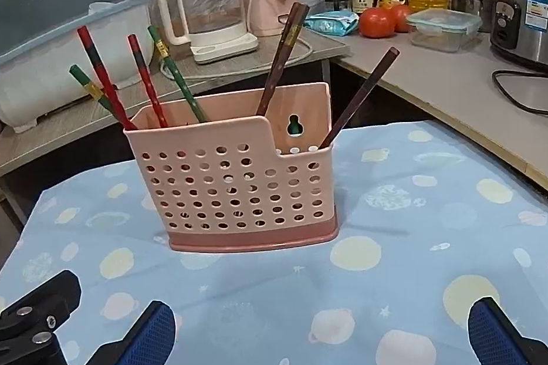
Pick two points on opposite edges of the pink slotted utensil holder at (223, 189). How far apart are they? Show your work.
Physical size ≈ 15.8 cm
Edges: (224, 94), (243, 251)
Size in pixels = √((243 - 224)² + (251 - 94)²) = 158 px
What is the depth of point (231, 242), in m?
0.36
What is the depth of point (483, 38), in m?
0.81
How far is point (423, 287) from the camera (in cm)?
31.2
